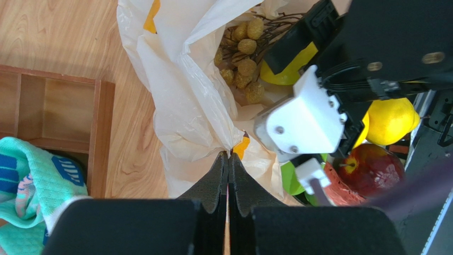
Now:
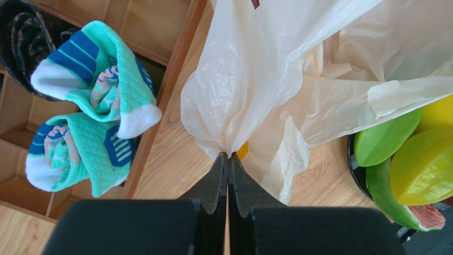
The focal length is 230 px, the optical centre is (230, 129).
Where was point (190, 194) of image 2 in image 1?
on the gripper
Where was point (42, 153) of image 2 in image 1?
out of view
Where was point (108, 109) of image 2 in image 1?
[35, 212]
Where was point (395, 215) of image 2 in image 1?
hidden
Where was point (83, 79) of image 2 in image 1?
[6, 191]
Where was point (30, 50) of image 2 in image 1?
out of view
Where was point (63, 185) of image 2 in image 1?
out of view
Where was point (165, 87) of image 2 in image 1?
[92, 172]
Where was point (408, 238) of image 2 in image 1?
hidden
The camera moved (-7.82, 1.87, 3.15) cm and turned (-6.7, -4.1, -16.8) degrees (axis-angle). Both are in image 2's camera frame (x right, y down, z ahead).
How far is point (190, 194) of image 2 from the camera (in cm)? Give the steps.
Same point in image 1: it moves with the camera, so can't triangulate
Depth by eye ≈ 8.4 cm
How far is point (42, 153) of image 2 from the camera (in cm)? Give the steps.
Same point in image 1: out of view, so can't triangulate
Depth by eye ≈ 24.4 cm
